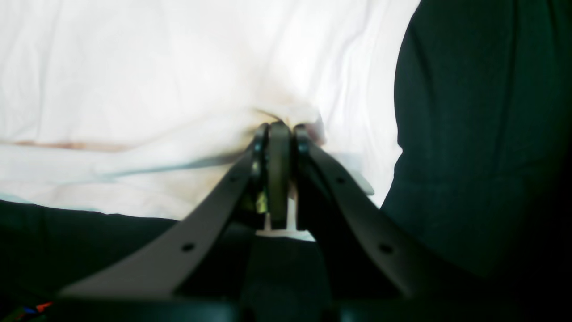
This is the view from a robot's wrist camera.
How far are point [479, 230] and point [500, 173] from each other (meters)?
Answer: 0.06 m
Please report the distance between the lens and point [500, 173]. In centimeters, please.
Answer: 22 cm
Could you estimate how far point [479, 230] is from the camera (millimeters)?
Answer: 232 mm
